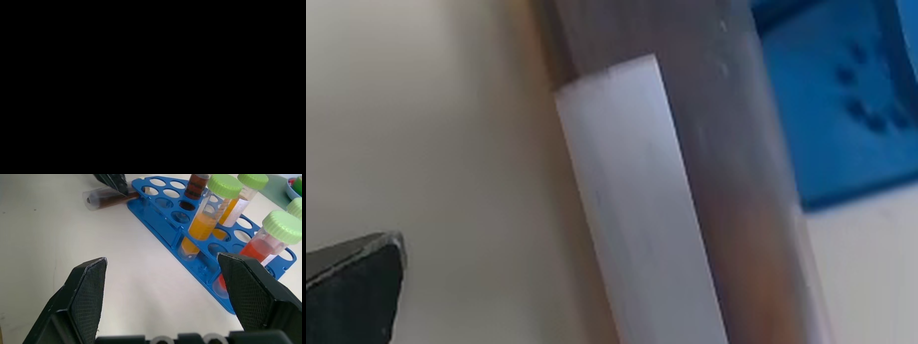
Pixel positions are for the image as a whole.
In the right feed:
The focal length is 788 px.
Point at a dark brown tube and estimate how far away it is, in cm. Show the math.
Location: (668, 289)
Edge pixels: (601, 268), (803, 226)
Size in the image = √((803 - 601)² + (268 - 226)²) = 206 px
Actual size ≈ 2.9 cm
Depth = focal length · actual size / size in the image = 788 · 2.9 / 206 = 11.1 cm
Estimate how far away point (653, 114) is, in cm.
10.3
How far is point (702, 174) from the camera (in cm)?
10.3
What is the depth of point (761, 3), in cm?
12.0
